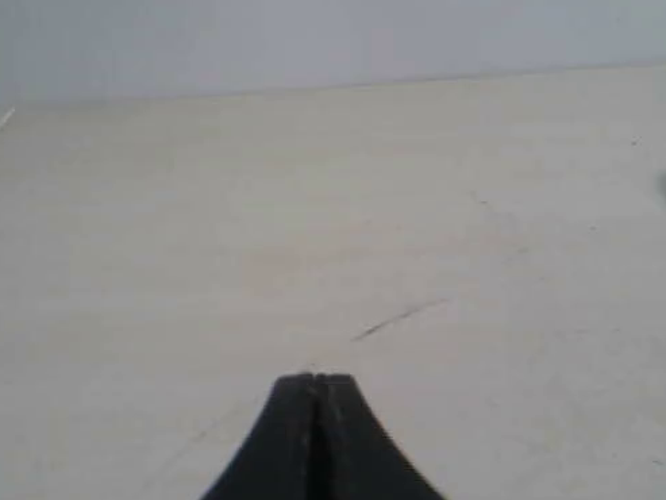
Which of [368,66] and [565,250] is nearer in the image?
[565,250]

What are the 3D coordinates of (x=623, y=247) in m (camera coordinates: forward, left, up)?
(0.422, -0.179, 0.001)

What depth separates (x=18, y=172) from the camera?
57.2 centimetres

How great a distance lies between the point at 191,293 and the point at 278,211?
0.337ft

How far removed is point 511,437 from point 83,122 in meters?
0.512

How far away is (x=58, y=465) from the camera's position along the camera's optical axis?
32.2 centimetres

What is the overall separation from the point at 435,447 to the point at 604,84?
43.2 centimetres

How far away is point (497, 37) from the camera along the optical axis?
632mm

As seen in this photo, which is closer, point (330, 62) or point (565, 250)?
point (565, 250)

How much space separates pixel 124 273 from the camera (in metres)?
0.442

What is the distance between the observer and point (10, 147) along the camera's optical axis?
0.612 m

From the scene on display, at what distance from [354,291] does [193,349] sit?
103mm

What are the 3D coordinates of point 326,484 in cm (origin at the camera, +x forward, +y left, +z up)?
(9.1, 0.1, -3.2)

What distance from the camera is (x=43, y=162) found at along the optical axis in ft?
1.911

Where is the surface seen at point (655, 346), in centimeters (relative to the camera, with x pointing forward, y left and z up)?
(35.4, -16.6, -5.0)

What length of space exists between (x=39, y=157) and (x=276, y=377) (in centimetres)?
36.4

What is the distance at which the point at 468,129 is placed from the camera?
22.36 inches

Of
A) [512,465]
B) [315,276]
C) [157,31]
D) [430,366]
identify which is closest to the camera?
[512,465]

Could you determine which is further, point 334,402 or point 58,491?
point 58,491

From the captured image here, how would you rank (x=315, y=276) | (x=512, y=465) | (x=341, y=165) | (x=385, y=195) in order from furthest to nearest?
1. (x=341, y=165)
2. (x=385, y=195)
3. (x=315, y=276)
4. (x=512, y=465)

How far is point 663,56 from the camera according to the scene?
0.643 meters

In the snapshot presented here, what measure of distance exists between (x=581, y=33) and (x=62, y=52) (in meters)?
0.488

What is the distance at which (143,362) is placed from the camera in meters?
0.373
